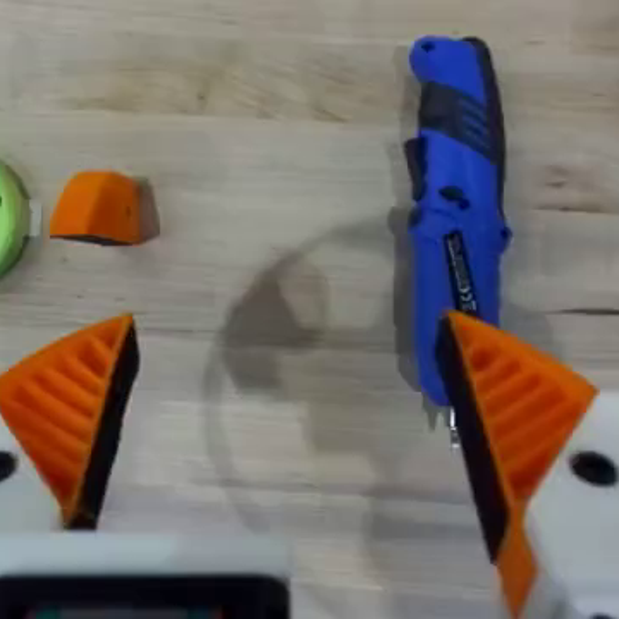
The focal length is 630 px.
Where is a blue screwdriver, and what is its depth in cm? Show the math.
Location: (454, 152)
Edges: (410, 222), (504, 217)
Apparent size = sqrt((504 - 410)**2 + (222 - 217)**2) = 94 px
Actual size ~ 5.0 cm
Depth = focal length * actual size / apparent size = 630 * 5.0 / 94 = 33.5 cm
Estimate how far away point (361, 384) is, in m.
0.383
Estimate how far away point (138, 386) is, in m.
0.392
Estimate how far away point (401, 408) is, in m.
0.382
